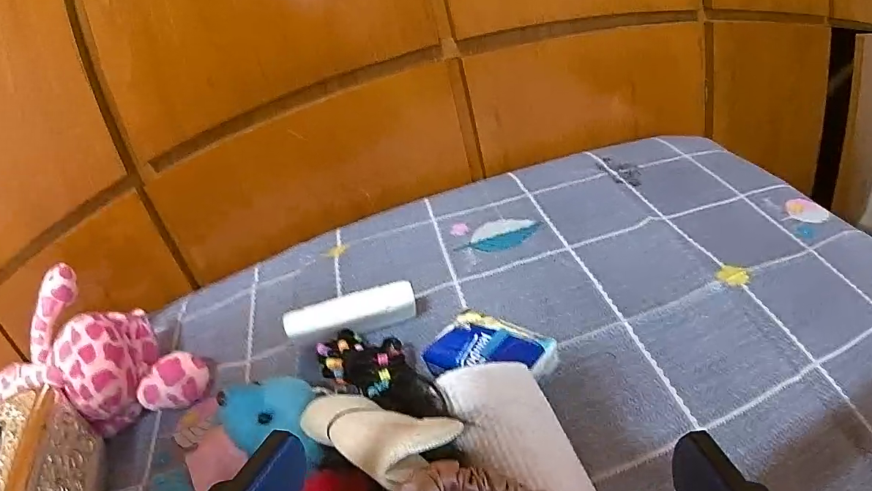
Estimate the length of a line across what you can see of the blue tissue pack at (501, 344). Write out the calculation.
Physical size: about 8.4 cm
Edge pixels: (430, 343), (557, 345)
Apparent size = sqrt((557 - 430)^2 + (345 - 343)^2) = 127 px
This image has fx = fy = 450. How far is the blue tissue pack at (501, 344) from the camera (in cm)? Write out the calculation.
Depth = focal length * physical size / apparent size = 450 * 8.4 / 127 = 29.8 cm
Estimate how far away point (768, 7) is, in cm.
50.6
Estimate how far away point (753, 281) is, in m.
0.320
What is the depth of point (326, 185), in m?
0.488
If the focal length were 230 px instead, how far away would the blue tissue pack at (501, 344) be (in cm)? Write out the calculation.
Depth = focal length * physical size / apparent size = 230 * 8.4 / 127 = 15.2 cm
